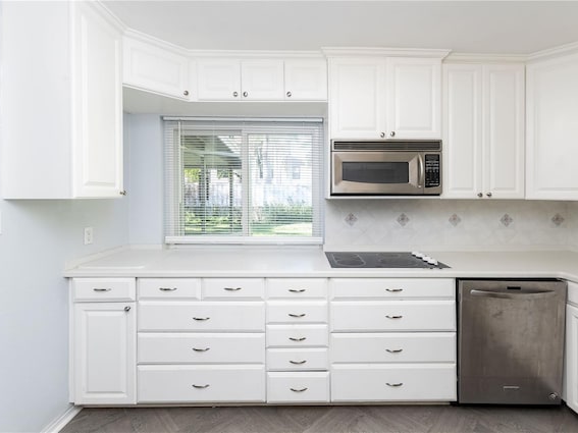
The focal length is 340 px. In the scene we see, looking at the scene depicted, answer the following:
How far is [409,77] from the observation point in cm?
233

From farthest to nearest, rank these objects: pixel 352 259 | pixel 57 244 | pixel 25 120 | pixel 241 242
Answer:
pixel 241 242
pixel 352 259
pixel 57 244
pixel 25 120

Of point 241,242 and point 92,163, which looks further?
point 241,242

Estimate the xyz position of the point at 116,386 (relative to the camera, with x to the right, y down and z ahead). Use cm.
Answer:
(-103, 102, 207)

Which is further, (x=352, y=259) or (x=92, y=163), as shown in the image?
(x=352, y=259)

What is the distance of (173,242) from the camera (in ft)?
9.45

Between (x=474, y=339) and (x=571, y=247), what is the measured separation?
4.57 ft

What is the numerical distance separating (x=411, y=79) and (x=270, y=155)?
1205 mm

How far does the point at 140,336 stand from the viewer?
2.08 metres

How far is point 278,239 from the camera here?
2884 mm

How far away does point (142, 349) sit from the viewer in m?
2.08

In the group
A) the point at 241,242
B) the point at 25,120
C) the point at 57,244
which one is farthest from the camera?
the point at 241,242

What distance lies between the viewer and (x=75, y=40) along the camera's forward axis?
5.59ft

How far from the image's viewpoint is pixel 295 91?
2.36 meters

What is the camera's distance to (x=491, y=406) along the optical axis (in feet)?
7.06

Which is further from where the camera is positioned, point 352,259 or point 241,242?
point 241,242

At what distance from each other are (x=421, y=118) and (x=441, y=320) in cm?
133

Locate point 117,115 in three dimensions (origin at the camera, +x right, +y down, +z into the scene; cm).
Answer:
(-102, -60, 206)

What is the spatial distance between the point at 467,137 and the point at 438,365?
1.53 metres

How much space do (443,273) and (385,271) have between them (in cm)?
35

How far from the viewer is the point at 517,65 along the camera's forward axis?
7.79ft

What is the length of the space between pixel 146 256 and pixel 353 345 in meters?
1.59

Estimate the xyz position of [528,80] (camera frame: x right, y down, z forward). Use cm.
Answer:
(166, -94, 236)
